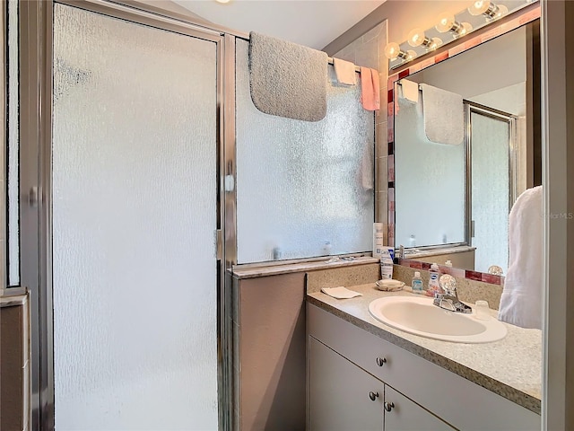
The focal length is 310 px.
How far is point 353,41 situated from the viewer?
2.01 meters

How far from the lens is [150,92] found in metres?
1.26

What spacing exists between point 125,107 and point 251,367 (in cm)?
123

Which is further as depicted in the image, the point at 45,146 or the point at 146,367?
the point at 146,367

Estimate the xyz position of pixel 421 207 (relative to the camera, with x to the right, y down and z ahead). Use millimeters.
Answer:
(721, -41, 1638)

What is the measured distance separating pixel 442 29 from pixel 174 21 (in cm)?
121

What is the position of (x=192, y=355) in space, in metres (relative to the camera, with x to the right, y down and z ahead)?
(-0.42, 0.62, 1.37)

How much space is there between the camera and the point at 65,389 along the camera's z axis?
1160mm

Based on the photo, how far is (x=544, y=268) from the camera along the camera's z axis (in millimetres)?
463

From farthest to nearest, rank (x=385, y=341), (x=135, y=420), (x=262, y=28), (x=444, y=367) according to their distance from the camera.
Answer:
(x=262, y=28)
(x=135, y=420)
(x=385, y=341)
(x=444, y=367)

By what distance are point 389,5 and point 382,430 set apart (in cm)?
207

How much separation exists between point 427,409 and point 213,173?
117cm

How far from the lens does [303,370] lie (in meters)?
1.51

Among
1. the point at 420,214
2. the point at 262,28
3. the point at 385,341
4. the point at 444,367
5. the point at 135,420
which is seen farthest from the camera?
the point at 262,28

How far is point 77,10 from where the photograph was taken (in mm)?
1133

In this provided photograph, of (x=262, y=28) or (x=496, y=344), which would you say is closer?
(x=496, y=344)

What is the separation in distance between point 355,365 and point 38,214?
129 cm

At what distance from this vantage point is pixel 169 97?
1.29 m

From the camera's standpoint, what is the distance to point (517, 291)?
74 cm

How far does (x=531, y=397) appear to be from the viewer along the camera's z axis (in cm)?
69

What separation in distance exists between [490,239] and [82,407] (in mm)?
1793

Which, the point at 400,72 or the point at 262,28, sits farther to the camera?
the point at 262,28

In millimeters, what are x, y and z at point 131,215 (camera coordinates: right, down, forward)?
(-628, 2, 1238)
